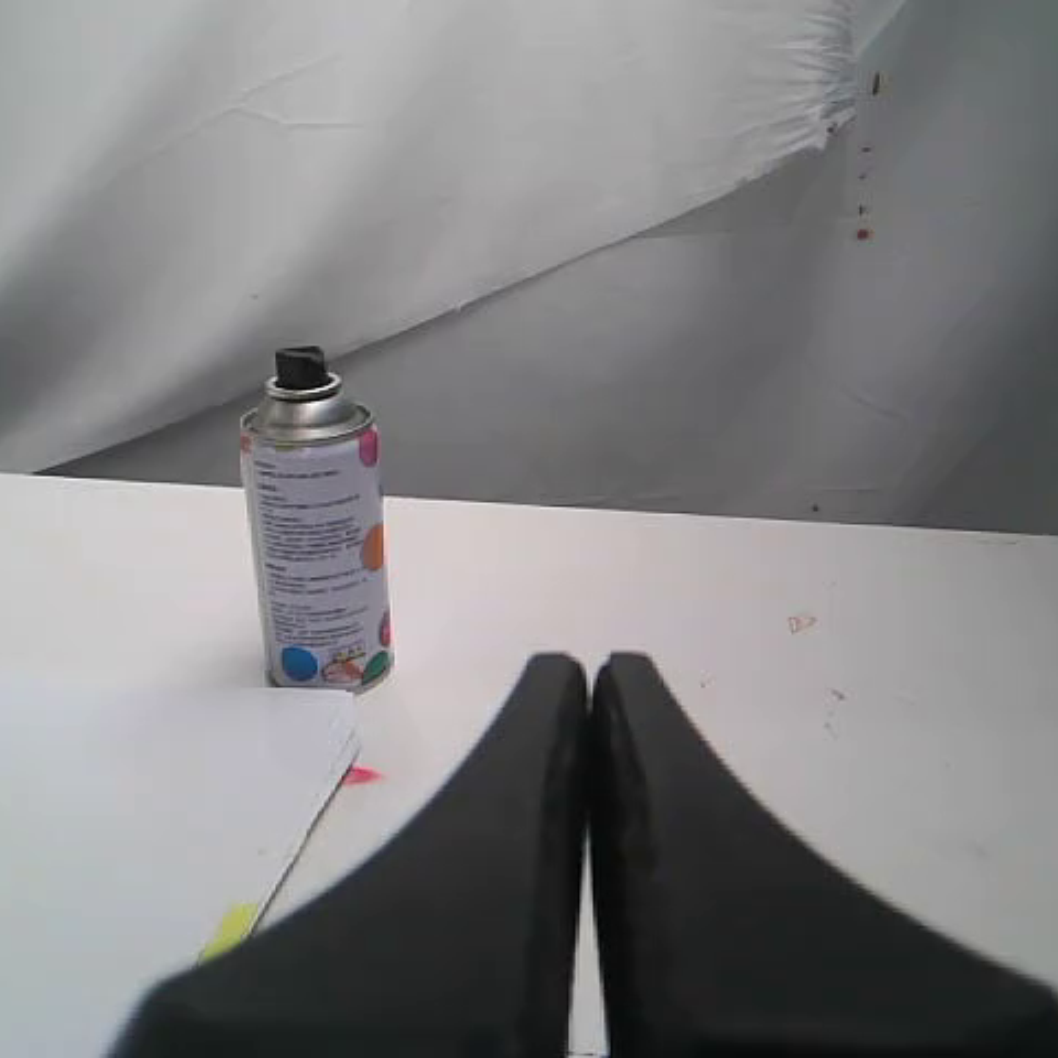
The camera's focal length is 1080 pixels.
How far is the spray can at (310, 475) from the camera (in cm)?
50.0
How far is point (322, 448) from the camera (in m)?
0.47
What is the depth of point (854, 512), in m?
1.03
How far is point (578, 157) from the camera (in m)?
0.93
